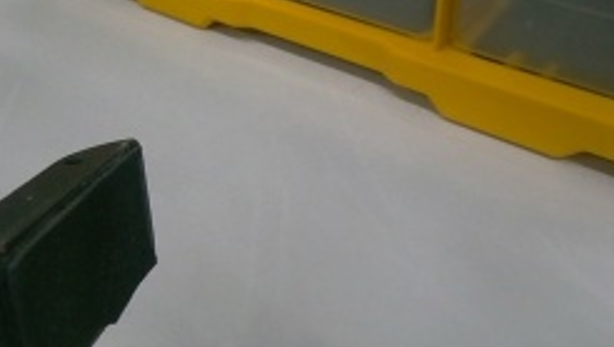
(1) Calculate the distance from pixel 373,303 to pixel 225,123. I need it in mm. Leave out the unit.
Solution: 104
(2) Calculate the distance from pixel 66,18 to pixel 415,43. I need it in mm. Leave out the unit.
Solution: 200
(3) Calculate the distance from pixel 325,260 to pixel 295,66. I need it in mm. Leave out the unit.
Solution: 118
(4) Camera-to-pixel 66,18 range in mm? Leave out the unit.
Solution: 308
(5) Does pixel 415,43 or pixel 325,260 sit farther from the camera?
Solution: pixel 415,43
